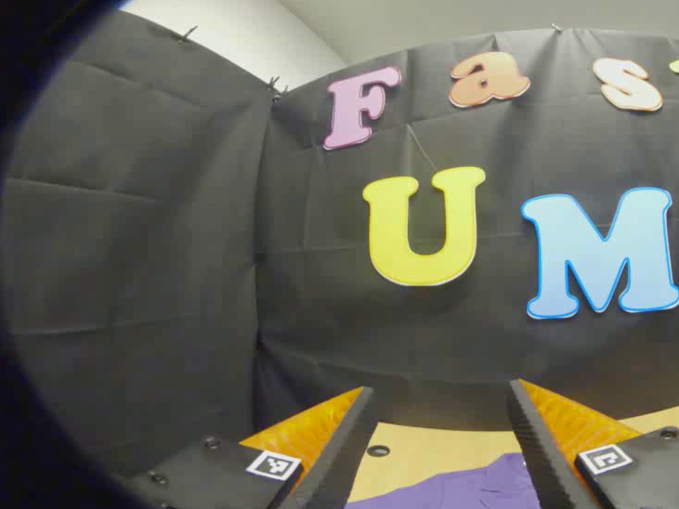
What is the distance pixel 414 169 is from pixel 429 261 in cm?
33.9

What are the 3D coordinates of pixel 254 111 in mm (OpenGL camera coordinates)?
(-470, 757, -1267)

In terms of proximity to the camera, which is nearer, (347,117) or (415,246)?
(415,246)

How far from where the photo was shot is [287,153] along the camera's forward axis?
1245mm

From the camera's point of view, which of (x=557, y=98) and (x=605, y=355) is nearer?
(x=605, y=355)

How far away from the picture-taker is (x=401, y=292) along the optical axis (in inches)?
32.36

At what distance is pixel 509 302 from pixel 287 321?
2.515 ft

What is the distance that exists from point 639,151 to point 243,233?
145.3 centimetres

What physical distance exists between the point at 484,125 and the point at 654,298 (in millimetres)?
758

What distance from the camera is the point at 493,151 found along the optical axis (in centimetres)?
72.9

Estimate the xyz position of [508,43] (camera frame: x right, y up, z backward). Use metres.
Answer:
(0.568, 0.980, -0.755)

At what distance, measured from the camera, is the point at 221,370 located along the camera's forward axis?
1025 millimetres

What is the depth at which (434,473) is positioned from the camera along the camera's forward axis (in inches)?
18.70

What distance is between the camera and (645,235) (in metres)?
0.43

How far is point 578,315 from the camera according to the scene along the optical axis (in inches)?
20.41

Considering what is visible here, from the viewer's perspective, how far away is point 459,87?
84.2 cm

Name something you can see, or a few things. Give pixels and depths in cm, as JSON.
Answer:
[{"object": "tan table", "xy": [419, 460], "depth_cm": 54.2}]

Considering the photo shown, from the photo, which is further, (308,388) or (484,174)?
(308,388)
